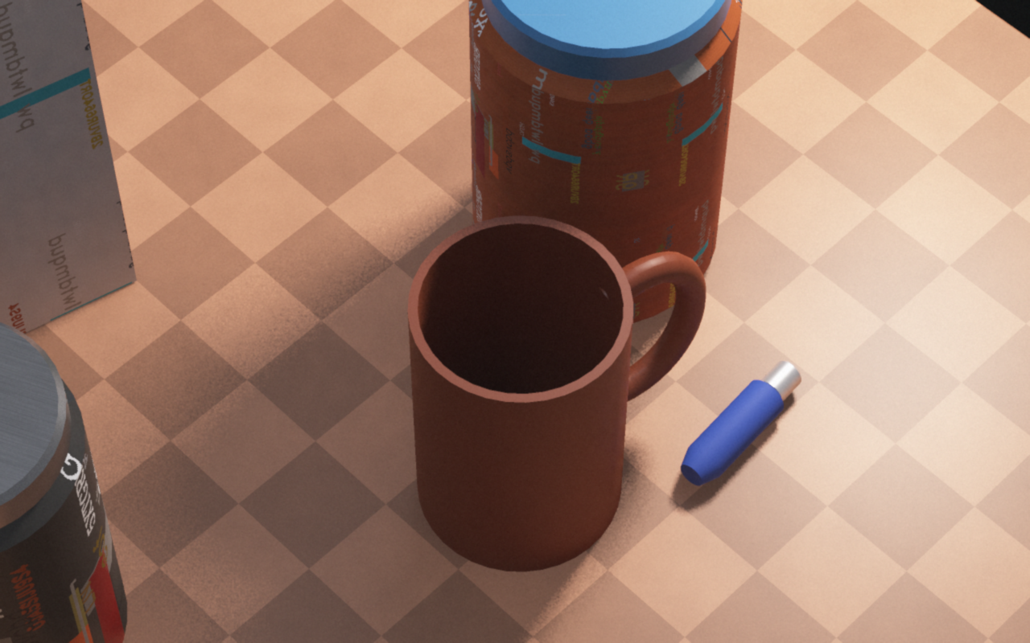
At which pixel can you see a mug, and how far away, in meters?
[528, 339], 0.903 meters

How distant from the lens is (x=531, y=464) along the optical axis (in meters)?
0.843

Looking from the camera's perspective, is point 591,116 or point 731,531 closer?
point 591,116

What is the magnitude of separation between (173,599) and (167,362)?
0.093 meters

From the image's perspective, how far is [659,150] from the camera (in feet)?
2.852

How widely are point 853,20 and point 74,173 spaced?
309mm

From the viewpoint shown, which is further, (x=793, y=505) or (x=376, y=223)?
(x=376, y=223)

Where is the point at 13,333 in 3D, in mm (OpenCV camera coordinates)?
(-145, 4, 793)

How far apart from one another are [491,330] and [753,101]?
0.559 ft

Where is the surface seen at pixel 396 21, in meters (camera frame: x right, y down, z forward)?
(-0.045, -0.113, 1.031)

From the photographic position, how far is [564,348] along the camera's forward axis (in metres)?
0.902

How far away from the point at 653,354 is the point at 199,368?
0.159 meters

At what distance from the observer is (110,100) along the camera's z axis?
1.009m

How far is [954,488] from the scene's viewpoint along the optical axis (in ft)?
3.012

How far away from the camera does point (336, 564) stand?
0.901 m

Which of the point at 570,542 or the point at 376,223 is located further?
the point at 376,223

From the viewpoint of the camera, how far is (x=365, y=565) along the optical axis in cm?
90.1

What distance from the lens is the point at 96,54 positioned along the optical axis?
1.022 m
